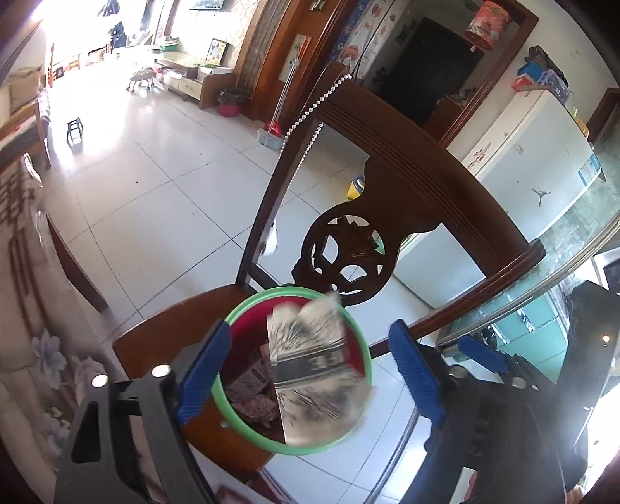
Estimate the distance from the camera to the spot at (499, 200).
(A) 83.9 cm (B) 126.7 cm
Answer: A
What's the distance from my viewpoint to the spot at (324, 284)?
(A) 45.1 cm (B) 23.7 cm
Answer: A
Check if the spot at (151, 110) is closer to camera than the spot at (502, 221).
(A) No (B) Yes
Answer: A
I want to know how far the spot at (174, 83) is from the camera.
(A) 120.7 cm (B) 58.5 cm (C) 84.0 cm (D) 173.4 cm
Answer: D
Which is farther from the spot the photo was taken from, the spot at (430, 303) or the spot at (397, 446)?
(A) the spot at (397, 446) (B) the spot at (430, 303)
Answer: B
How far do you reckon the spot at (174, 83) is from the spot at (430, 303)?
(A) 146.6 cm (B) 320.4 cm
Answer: B
